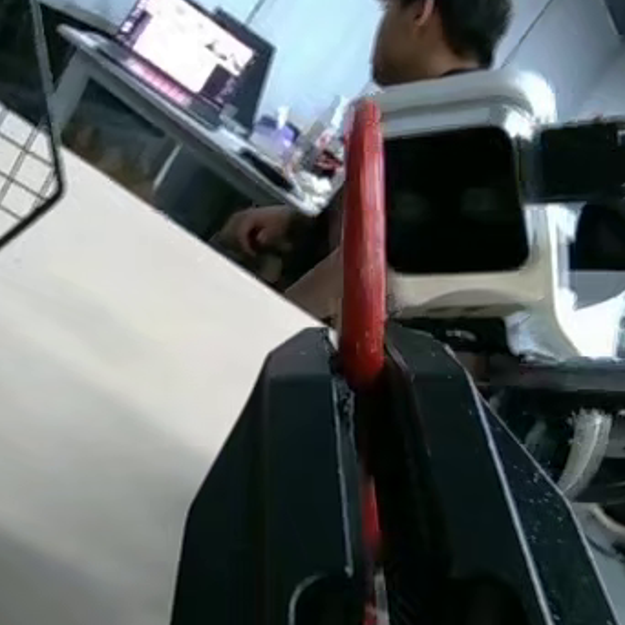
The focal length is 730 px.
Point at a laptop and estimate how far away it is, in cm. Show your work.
Position in the image: (172, 46)
Edges: (131, 15), (235, 89)
Span in pixels = √((235 - 131)² + (89 - 15)²) = 128 px
True span ≈ 26.8 cm
Distance = focal length × true span / span in pixels = 730 × 26.8 / 128 = 152.8 cm
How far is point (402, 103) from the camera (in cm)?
17.8
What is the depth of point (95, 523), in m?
0.251
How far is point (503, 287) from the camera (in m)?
0.183
